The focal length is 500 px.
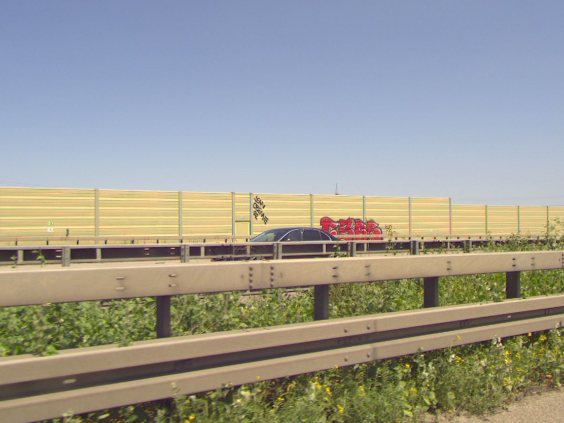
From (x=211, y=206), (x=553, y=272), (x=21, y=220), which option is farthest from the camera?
(x=211, y=206)

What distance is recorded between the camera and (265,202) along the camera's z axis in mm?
33097

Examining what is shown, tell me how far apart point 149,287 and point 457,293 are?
4.13 metres

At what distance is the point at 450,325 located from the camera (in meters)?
4.36

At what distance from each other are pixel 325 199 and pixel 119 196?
49.5 feet

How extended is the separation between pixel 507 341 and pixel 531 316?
0.39m

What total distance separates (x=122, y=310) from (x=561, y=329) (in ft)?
13.7

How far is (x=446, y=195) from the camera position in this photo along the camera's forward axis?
144 ft

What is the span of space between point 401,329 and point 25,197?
24746 millimetres

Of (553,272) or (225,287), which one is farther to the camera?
(553,272)

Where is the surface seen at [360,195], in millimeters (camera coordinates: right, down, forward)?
(5821, -1134, 38261)

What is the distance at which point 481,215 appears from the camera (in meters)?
46.9

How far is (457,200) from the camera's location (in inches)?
1771

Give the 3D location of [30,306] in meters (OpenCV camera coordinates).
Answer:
(-1.35, 0.49, 2.58)

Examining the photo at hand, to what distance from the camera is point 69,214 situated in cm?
2571

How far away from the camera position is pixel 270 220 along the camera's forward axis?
3337 centimetres

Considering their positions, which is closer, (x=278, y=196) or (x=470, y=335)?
(x=470, y=335)

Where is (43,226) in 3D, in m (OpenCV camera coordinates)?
(-12.45, 0.74, 24.98)

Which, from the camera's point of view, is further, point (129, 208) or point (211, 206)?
point (211, 206)

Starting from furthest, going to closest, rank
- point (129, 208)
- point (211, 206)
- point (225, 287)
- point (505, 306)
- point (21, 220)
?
point (211, 206), point (129, 208), point (21, 220), point (505, 306), point (225, 287)

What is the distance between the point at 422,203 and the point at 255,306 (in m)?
39.4

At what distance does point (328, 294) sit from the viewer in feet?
20.1

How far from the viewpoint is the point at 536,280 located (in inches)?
283
